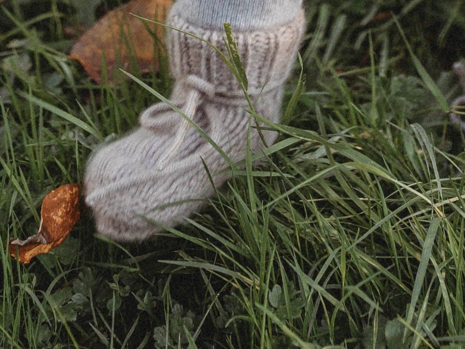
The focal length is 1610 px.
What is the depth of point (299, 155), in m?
0.949
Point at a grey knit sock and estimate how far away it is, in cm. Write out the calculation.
Pixel: (191, 129)
Opposite edges: (101, 233), (300, 12)
Apparent span = √((300 − 101)² + (233 − 12)²) = 297 px
Physical span ≈ 17.0 cm
Depth = focal length × physical span ÷ apparent span = 1610 × 17.0 ÷ 297 = 92.2 cm
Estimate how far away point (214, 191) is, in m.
0.933
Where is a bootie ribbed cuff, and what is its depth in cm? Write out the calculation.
Pixel: (250, 46)
Opposite edges: (167, 51), (295, 56)
Apparent span = √((295 − 167)² + (56 − 51)²) = 128 px
Physical span ≈ 7.3 cm
Depth = focal length × physical span ÷ apparent span = 1610 × 7.3 ÷ 128 = 91.8 cm
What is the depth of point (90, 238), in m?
0.950
